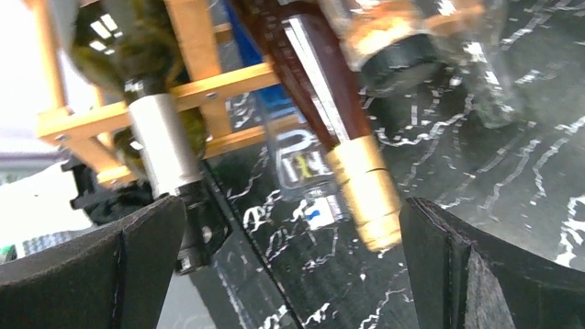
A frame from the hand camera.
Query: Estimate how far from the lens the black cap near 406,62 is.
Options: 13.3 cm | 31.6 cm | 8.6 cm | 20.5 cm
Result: 13.3 cm
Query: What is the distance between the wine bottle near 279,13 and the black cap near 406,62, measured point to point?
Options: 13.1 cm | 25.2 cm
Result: 13.1 cm
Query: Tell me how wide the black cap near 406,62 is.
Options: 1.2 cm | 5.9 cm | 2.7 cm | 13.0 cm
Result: 2.7 cm
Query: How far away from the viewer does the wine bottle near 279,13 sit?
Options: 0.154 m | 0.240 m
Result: 0.240 m
